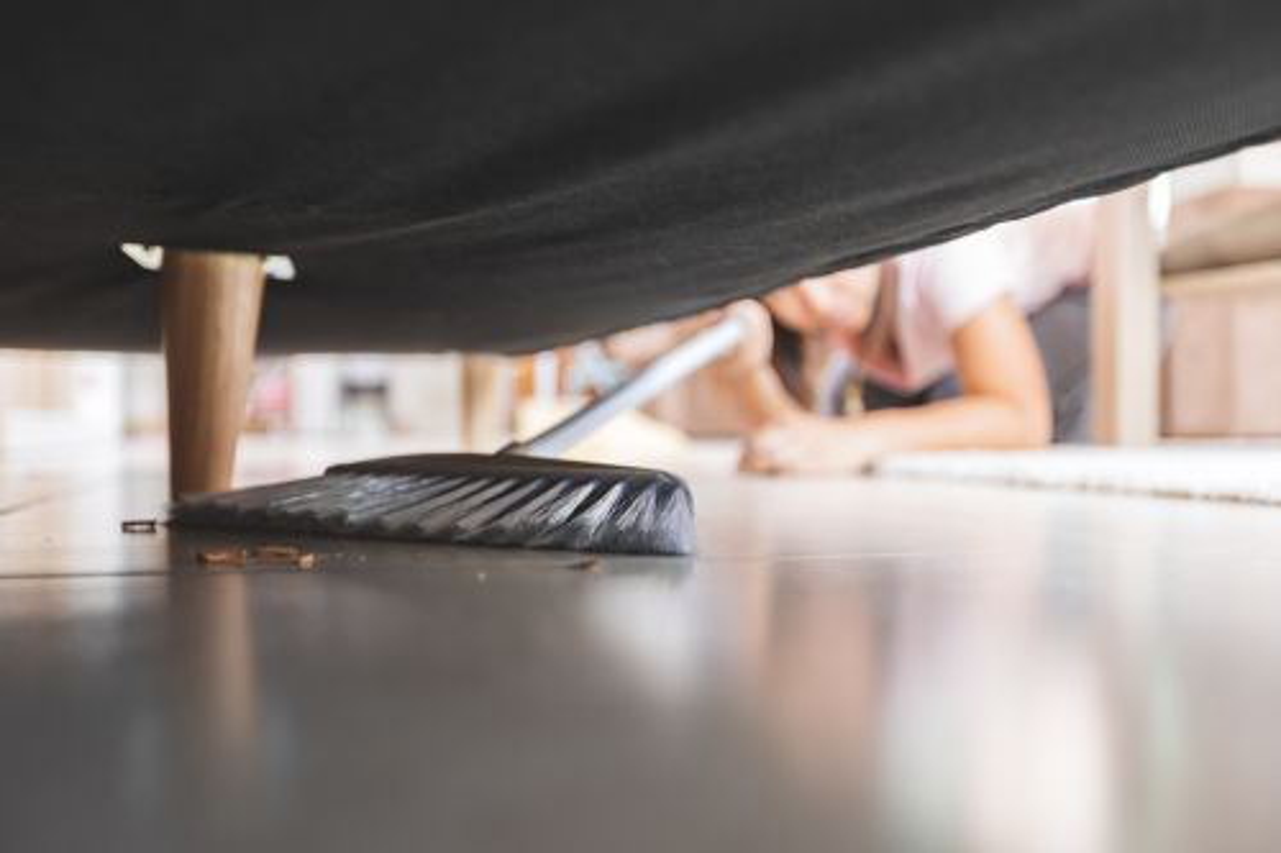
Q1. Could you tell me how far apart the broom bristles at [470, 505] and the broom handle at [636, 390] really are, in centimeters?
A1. Approx. 51.1 centimeters

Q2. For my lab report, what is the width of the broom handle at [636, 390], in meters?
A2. Approx. 0.026 meters

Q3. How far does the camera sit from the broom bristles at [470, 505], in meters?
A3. Approx. 0.998 meters

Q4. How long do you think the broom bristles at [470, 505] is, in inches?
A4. Approx. 11.4 inches

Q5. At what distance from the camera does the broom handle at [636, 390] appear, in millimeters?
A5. Approx. 1495 millimeters

